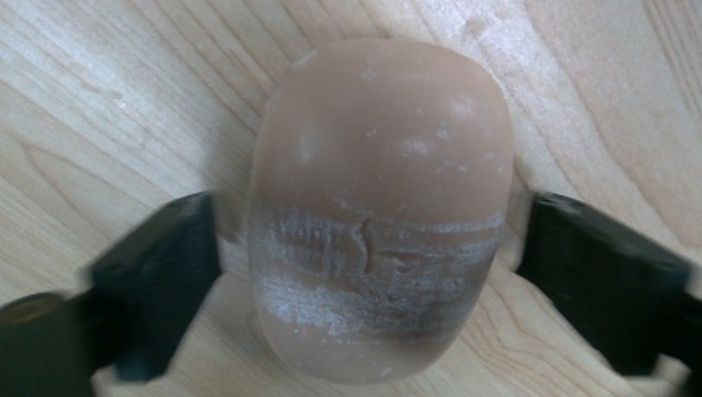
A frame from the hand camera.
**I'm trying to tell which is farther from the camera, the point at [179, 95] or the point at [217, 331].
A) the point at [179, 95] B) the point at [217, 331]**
B

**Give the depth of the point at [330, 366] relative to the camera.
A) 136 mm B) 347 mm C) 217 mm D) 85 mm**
D

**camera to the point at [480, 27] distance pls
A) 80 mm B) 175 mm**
A

